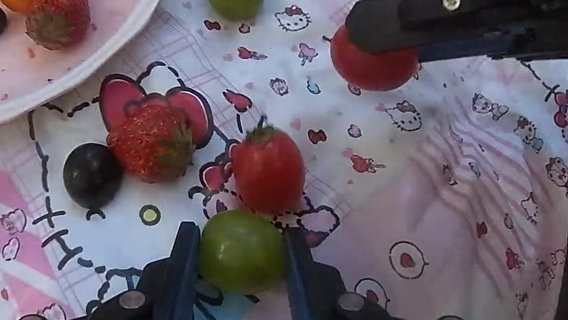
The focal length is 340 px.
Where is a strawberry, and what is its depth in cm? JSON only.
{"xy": [152, 143], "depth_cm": 12.3}
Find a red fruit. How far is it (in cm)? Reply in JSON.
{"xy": [269, 171], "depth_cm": 12.0}
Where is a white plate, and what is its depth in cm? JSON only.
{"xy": [149, 9], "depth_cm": 15.3}
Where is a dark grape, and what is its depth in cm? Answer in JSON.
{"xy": [91, 175], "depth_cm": 13.1}
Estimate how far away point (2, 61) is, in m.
0.16
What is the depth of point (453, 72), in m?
0.18
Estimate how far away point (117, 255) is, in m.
0.12
